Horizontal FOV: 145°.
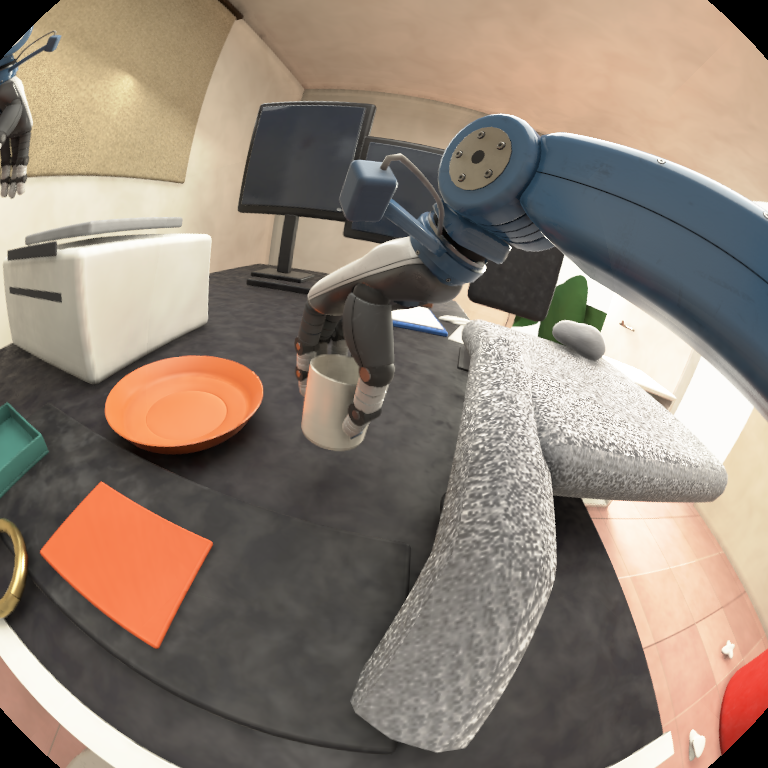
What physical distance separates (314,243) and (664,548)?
4346 millimetres

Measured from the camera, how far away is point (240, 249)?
2.645m

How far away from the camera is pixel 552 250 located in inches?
61.94

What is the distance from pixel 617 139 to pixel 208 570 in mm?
3964

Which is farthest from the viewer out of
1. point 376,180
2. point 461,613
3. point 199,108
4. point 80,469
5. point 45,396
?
point 199,108

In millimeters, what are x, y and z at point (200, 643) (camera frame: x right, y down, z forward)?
(-155, 220, 155)

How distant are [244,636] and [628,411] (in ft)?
2.070

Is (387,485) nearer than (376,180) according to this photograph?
No

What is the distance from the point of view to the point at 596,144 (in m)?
0.087

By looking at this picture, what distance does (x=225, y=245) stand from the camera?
2.361 metres

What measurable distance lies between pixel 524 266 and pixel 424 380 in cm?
137.3

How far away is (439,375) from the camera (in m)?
0.818

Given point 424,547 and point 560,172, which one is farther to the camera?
point 424,547

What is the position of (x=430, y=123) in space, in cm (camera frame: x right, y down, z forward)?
(52.2, -292.5, 248.6)

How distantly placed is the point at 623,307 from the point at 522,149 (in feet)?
13.279

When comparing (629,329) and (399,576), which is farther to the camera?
(629,329)

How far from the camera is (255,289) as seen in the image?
4.366 feet

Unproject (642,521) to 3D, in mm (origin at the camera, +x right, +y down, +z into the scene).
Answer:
(1787, 950, 1396)

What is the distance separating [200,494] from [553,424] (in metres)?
0.431

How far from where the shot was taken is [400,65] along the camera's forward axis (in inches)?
67.54

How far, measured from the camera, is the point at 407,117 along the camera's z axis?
247.5 centimetres

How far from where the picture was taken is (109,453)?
293mm

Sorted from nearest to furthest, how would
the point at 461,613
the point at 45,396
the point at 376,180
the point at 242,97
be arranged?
the point at 376,180, the point at 461,613, the point at 45,396, the point at 242,97
